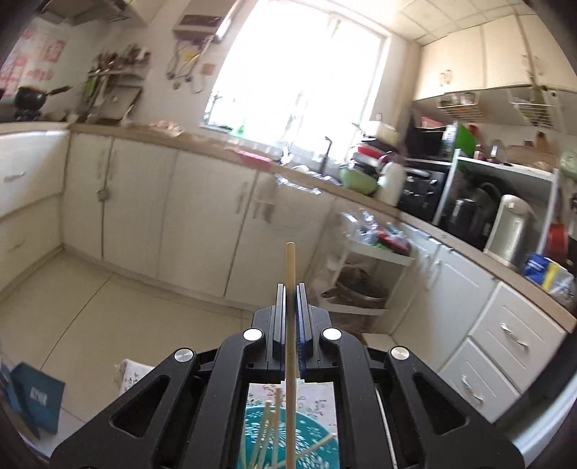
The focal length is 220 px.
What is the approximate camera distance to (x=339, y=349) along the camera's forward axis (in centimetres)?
7.1

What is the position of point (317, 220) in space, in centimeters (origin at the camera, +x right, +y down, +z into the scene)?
(13.8, -6.2, 100.7)

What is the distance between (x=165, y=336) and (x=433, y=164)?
162.8cm

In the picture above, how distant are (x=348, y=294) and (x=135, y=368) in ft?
2.660

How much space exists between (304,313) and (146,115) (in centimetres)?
164.3

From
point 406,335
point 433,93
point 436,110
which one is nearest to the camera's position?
point 406,335

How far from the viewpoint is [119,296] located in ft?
2.768

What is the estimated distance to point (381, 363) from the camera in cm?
6.8

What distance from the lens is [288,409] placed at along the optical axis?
9.5cm

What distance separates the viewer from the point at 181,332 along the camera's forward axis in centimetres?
84.9

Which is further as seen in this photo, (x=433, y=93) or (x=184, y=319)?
(x=433, y=93)

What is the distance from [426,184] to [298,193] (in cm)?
79.8

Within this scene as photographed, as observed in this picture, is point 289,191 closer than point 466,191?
Yes

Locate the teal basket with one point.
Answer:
(314,438)

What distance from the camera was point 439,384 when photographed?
46mm

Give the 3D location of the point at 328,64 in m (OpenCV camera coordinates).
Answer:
(0.303, -1.254, 1.266)

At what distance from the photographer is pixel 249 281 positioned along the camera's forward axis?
1.066 metres

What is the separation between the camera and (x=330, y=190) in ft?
3.180
